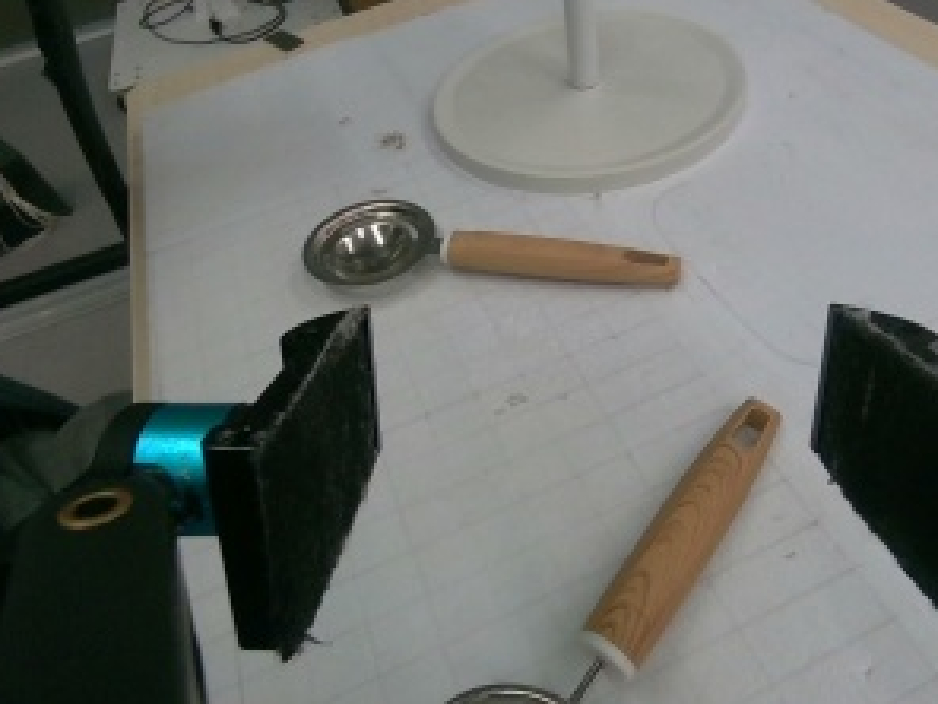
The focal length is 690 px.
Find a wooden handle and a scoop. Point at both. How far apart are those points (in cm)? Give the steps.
Wooden handle: pixel (483, 252), depth ≈ 35.3 cm
Scoop: pixel (369, 242), depth ≈ 38.6 cm
Gap in the image plane ≈ 6.6 cm
Depth gap = 38.6 - 35.3 = 3.3 cm
Total distance = √(gap in the image plane² + depth gap²) = √(6.6² + 3.3²) = 7.4 cm
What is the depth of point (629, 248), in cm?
34.4
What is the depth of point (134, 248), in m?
0.43
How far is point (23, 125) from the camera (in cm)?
203.1
